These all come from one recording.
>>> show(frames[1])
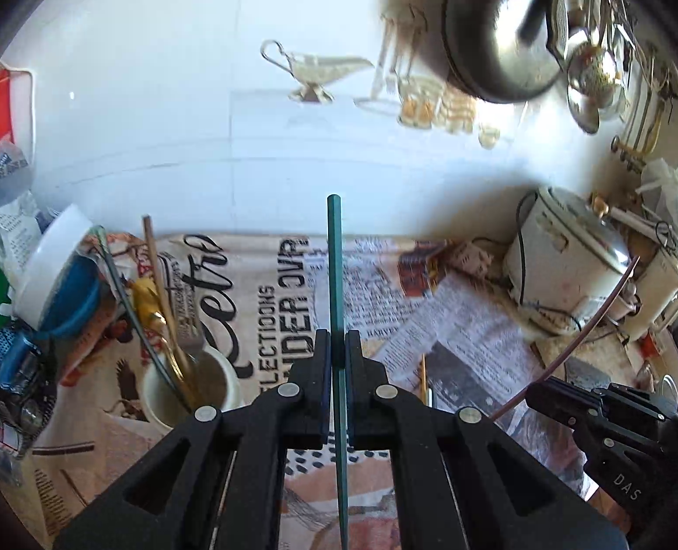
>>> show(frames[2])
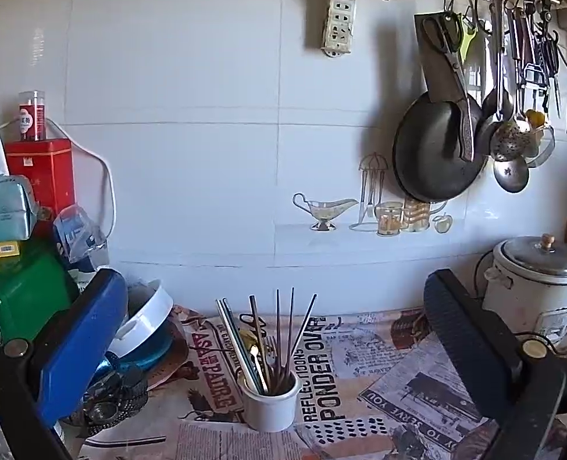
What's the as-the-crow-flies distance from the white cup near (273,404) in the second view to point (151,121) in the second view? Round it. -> Going straight from the white cup near (273,404) in the second view to point (151,121) in the second view covers 55 cm.
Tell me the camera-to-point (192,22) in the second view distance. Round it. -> The camera sees point (192,22) in the second view at a depth of 58 cm.
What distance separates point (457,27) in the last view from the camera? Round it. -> From where the picture was taken, point (457,27) in the last view is about 54 cm away.
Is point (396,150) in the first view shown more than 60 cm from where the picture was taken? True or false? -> false
